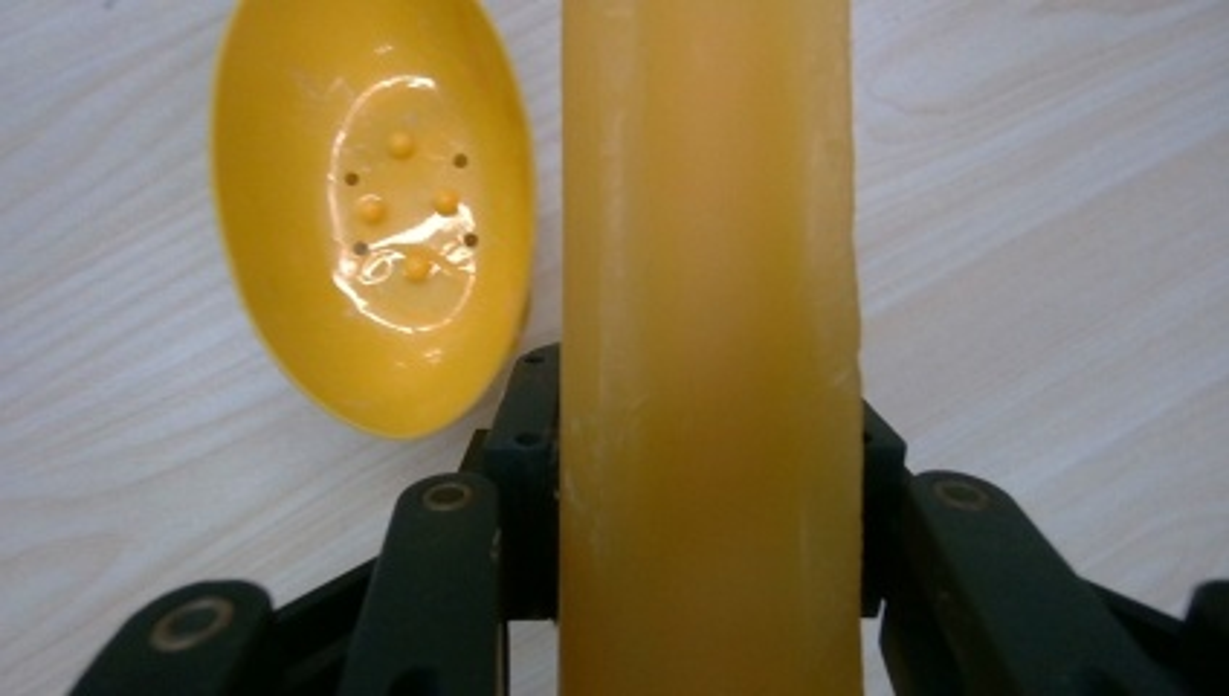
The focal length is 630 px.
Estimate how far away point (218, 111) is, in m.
0.157
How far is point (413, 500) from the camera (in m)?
0.073
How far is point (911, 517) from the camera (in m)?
0.070
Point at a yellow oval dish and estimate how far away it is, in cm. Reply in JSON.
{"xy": [372, 160], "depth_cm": 16.7}
